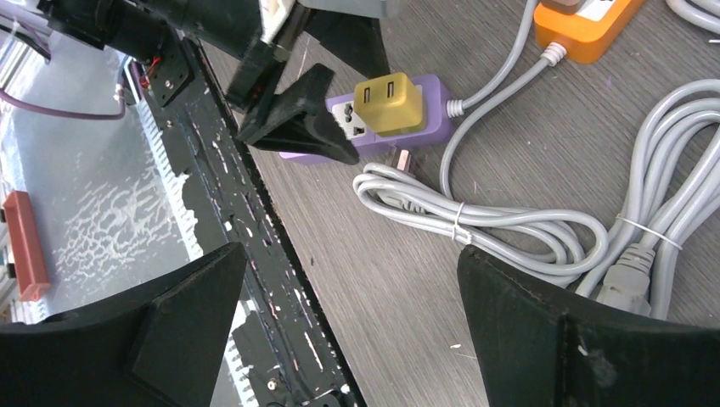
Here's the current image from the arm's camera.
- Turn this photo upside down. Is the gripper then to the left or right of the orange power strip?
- Right.
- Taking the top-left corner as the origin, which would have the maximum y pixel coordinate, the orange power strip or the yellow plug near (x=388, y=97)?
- The yellow plug.
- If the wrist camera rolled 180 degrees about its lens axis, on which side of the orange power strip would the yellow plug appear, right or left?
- Right.
